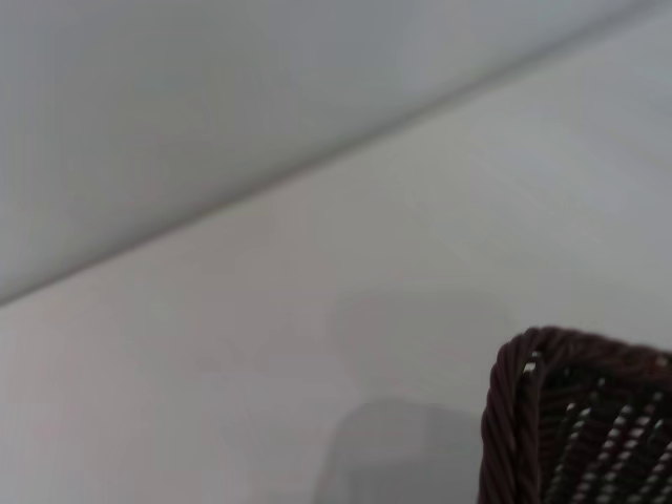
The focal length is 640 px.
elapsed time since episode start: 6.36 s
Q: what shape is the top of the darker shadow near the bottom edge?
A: It has a rounded, curved top.
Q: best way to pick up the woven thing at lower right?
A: Grip it by the rim
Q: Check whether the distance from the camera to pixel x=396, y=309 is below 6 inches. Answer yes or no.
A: No.
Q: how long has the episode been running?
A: 6.36 s
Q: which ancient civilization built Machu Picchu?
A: The Inca
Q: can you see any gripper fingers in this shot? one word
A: No
